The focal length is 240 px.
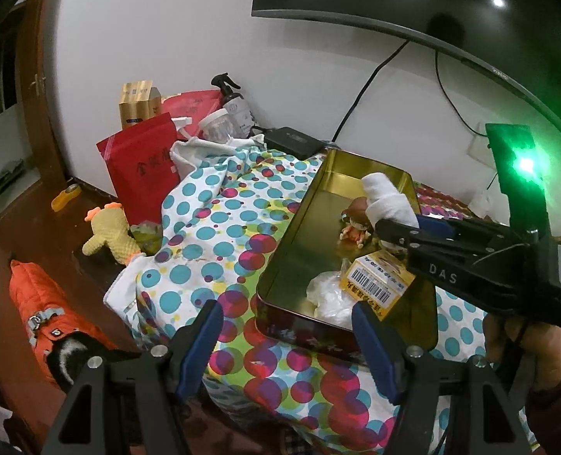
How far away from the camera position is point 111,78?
65.7cm

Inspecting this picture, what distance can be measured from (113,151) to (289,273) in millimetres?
309

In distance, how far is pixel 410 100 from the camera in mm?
398

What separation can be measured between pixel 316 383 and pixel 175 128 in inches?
18.49

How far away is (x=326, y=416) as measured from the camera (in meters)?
0.144

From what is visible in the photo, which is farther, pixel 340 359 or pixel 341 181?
pixel 341 181

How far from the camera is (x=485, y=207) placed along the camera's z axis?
1.268 feet

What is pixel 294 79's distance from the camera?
0.476 m

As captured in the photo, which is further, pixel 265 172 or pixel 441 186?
pixel 441 186

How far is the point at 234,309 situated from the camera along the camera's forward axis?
0.216 meters

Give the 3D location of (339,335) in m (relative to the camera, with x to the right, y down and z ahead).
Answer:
(0.043, 0.080, 0.159)

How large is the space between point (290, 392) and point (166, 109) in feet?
2.071

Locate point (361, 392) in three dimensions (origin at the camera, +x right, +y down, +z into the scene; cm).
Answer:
(7.0, 14.1, 16.0)

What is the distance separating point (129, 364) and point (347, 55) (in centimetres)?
57.1

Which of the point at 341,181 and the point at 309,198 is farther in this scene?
the point at 341,181

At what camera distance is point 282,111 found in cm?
53.8

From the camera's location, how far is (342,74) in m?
0.428

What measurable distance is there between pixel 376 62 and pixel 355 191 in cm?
29.3

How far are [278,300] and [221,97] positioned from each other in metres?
0.511

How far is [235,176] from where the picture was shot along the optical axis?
1.383ft

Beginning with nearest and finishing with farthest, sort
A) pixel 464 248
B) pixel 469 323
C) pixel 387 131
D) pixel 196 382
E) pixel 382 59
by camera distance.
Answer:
pixel 196 382, pixel 464 248, pixel 469 323, pixel 382 59, pixel 387 131

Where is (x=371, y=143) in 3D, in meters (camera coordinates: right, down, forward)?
(0.208, -0.195, 0.495)

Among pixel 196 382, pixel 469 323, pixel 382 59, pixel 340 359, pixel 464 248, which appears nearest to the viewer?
pixel 196 382
